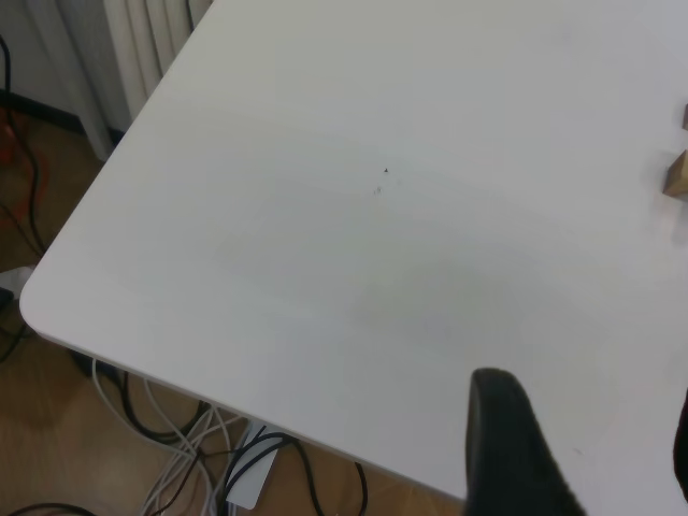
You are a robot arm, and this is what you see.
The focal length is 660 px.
I'd like the distance from the camera to the spot at pixel (200, 118). (Unit: mm) Answer: Looks like 601 mm.
Depth of the spot at pixel (460, 419) from the viewer? (Unit: mm) Answer: It's 488 mm away.
The spot at pixel (397, 176) — depth? (Unit: mm) Answer: About 582 mm from the camera.
What is the depth value of the spot at pixel (244, 330)? (Unit: mm) Answer: Maybe 512 mm.
Report the depth value at the spot at pixel (82, 117). (Unit: mm) Answer: Around 1620 mm.
From this vantage point, how far off is the spot at pixel (441, 233)? (Unit: mm) Answer: Close to 558 mm.
camera to the spot at pixel (109, 263) distance pls
(Unit: mm) Answer: Depth: 533 mm.
